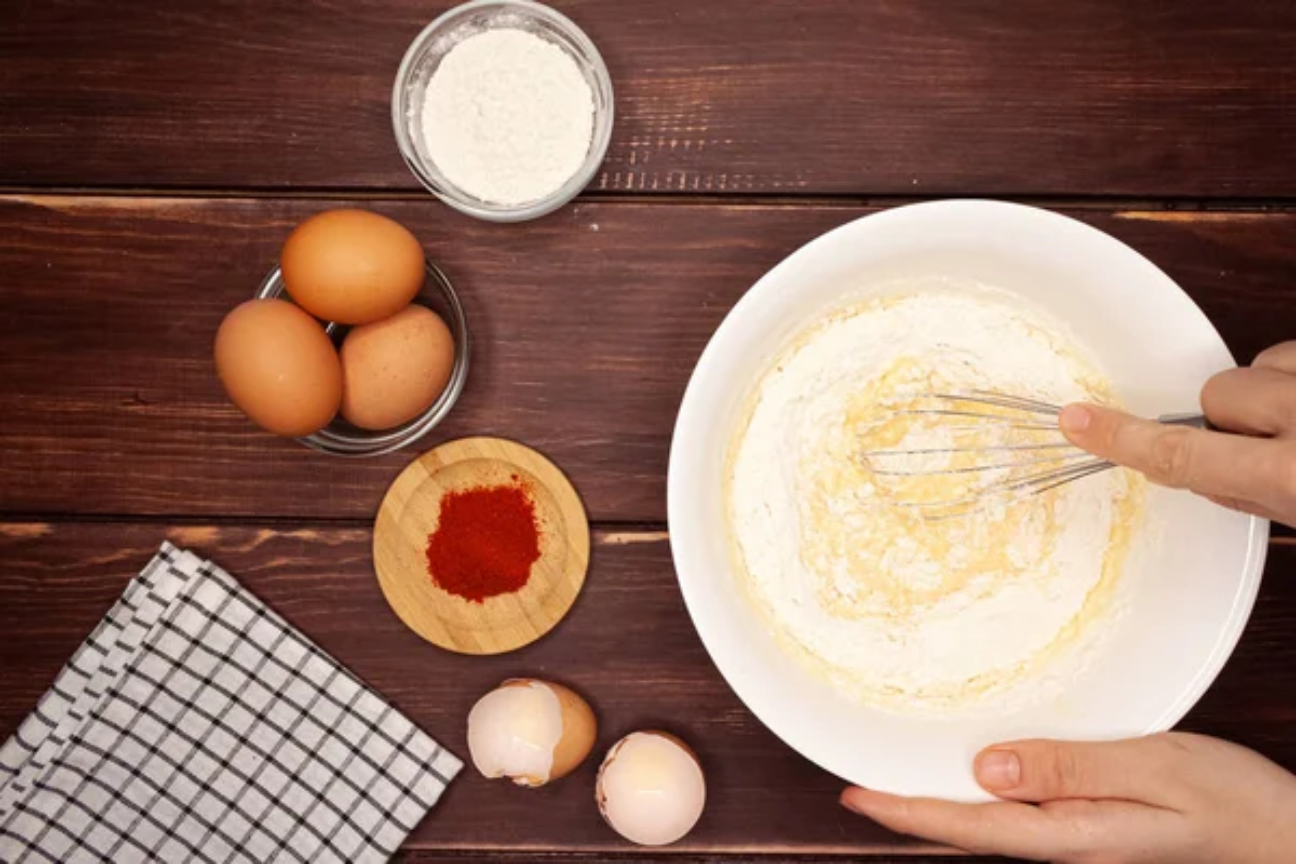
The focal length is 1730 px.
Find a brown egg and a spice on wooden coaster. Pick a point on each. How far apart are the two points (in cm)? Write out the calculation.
Brown egg: at (353, 266), depth ~ 70.7 cm
Spice on wooden coaster: at (484, 541), depth ~ 76.0 cm
Gap in the image plane ~ 12.5 cm
Depth gap = 76.0 - 70.7 = 5.3 cm
Total distance = sqrt(gap in the image plane**2 + depth gap**2) = sqrt(12.5**2 + 5.3**2) = 13.6 cm
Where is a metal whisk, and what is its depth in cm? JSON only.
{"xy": [988, 461], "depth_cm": 73.9}
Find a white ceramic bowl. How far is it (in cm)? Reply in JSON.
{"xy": [1148, 379], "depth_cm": 71.5}
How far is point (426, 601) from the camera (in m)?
0.765
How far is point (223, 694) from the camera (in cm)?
77.3
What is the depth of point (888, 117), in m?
0.768
